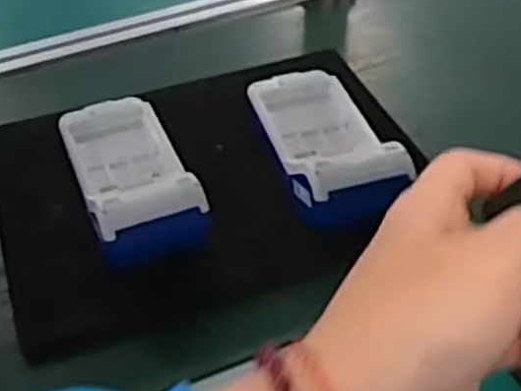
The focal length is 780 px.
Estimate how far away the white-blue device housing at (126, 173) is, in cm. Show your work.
Opposite edges: (107, 101), (164, 258)
Physical size ≈ 13.2 cm
Size in pixels = √((164 − 107)² + (258 − 101)²) = 167 px
Distance from the camera = focal length × physical size / size in pixels = 780 × 13.2 / 167 = 61.7 cm
